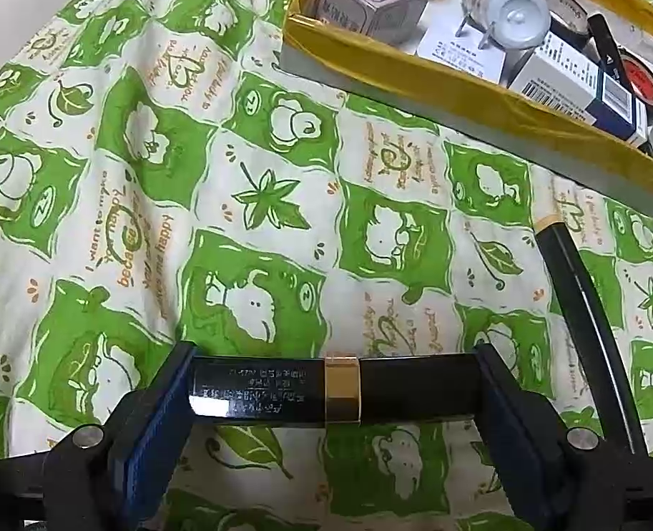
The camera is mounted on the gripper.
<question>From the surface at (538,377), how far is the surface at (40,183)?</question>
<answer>0.189 meters</answer>
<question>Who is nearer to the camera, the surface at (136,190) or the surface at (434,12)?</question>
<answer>the surface at (136,190)</answer>
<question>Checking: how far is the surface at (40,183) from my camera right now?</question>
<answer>0.119 meters</answer>
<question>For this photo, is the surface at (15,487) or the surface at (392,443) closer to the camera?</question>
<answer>the surface at (15,487)</answer>
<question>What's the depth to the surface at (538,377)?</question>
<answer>0.149 meters</answer>
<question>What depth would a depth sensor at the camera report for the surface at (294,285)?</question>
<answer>0.138 meters</answer>
